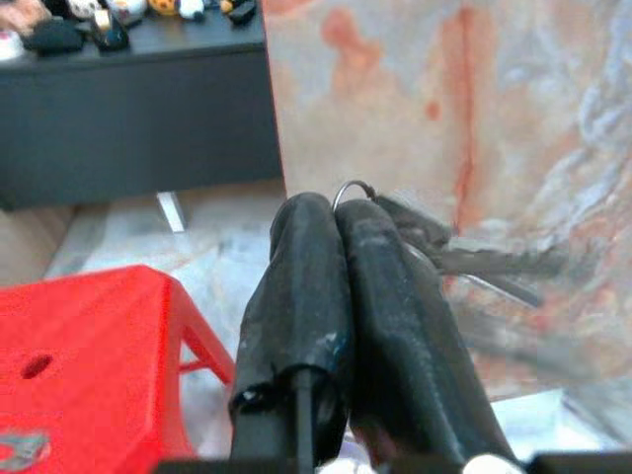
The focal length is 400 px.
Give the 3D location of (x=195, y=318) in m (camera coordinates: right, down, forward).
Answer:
(-0.170, 0.125, 0.589)

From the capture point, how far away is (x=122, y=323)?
468mm

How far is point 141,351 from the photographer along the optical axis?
0.433 m

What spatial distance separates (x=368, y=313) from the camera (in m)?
0.061

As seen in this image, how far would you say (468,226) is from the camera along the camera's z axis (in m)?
0.313

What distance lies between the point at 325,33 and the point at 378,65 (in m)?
0.037

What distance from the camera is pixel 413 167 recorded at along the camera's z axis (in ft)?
0.903

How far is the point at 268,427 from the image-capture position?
65 mm

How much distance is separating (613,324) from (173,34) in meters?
0.943

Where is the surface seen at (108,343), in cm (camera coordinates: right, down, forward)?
(-22.6, 12.3, 44.5)

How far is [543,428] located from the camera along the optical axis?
2.501 feet

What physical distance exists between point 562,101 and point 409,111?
4.34 inches

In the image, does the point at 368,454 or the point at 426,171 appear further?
the point at 426,171

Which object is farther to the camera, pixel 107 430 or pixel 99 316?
pixel 99 316

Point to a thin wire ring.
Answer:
[345, 187]

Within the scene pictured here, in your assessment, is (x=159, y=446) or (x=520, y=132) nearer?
(x=520, y=132)

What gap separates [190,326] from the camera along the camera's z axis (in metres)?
0.550

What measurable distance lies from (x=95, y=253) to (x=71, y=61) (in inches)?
20.75
